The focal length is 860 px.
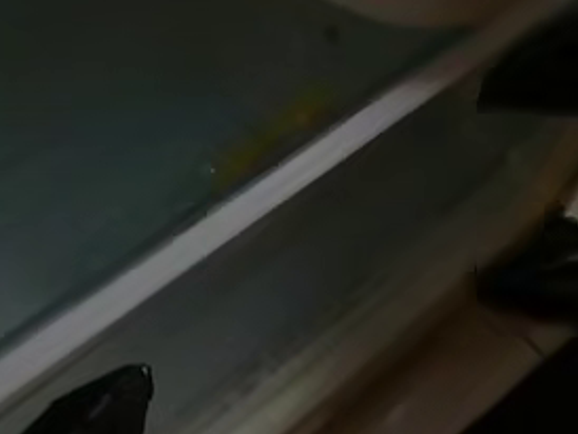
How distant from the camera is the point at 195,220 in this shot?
0.271 meters

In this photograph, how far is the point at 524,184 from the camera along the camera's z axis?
1.712 ft

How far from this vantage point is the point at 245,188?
0.908 ft

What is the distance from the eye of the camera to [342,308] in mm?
462

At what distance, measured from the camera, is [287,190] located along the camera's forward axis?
278 millimetres

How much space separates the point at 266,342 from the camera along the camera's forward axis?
15.89 inches

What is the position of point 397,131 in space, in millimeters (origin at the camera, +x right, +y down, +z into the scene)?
(39, -30, 304)

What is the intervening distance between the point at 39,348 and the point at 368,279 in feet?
0.789

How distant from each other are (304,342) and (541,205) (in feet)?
0.644

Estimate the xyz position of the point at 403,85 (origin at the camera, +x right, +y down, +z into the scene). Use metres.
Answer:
(0.040, -0.045, 0.296)

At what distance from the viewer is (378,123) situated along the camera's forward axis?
11.49 inches

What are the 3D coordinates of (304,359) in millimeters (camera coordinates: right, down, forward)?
(9, 77, 463)

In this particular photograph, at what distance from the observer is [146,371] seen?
113 millimetres

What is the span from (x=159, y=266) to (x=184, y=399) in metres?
0.134

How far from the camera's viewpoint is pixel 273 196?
0.907 feet
